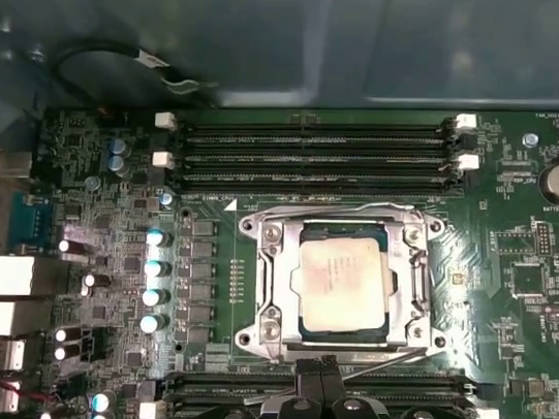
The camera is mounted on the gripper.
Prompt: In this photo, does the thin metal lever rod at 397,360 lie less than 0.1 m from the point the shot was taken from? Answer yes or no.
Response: No.

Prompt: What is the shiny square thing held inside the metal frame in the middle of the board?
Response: It is a computer processor, or CPU.

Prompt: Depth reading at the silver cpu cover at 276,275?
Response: 0.196 m.

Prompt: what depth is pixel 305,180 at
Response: 0.209 m.

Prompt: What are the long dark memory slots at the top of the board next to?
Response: They are next to the blue-grey wall of the case.

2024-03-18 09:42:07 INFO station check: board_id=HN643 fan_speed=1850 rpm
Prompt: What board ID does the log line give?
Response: HN643

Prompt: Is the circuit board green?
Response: Yes, the circuit board is green.

